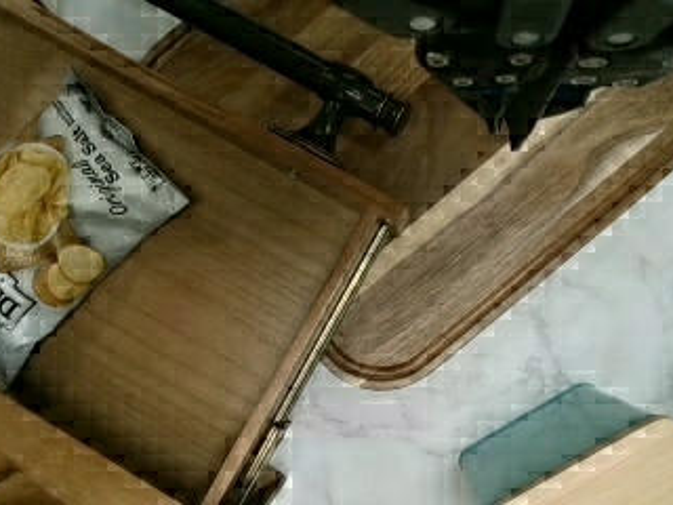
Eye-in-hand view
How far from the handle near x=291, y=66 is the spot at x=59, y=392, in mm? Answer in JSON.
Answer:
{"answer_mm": 276}
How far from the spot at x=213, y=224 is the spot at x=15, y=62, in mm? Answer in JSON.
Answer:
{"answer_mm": 184}
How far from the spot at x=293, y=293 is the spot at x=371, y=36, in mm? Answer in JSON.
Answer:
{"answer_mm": 195}
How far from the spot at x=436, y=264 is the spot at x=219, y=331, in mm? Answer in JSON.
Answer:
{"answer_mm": 159}
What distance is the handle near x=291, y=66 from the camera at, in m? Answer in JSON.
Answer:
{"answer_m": 0.409}
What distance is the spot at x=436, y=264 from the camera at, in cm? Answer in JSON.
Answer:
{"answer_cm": 46.1}
